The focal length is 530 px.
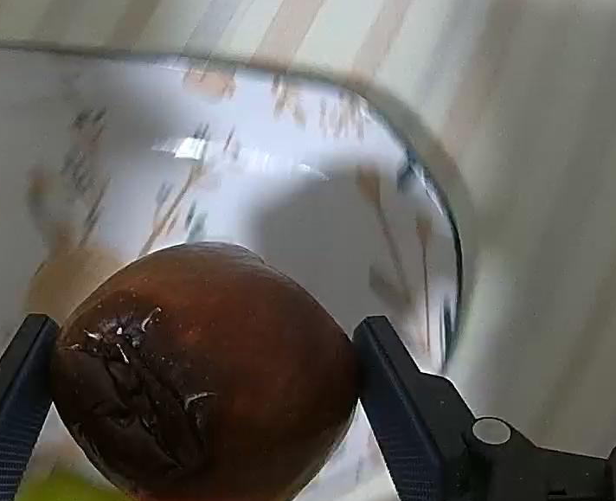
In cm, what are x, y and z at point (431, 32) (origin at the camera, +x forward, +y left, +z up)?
(20.9, -5.5, 8.9)

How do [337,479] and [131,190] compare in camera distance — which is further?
[131,190]

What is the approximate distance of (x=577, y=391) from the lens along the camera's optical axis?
8.26 inches

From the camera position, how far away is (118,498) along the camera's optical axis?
18.4 centimetres

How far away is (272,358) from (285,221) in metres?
0.12

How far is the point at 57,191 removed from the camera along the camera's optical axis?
0.668 ft

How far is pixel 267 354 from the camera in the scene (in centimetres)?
8.9

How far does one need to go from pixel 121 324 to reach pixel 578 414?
0.676ft

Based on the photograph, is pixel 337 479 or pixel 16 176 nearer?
pixel 337 479

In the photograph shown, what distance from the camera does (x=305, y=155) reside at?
7.61 inches

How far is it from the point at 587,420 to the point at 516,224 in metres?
0.10

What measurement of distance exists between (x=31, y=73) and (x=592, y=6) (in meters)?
0.26

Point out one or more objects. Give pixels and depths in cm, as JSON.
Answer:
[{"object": "brown fruit", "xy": [209, 386], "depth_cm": 8.4}]

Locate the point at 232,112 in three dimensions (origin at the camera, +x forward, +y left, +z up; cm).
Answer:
(18.8, 2.7, 5.0)

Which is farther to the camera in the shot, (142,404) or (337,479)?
(337,479)

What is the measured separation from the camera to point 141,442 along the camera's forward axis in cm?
8.6

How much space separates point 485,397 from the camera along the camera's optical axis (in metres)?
0.21

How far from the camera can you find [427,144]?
0.688 ft
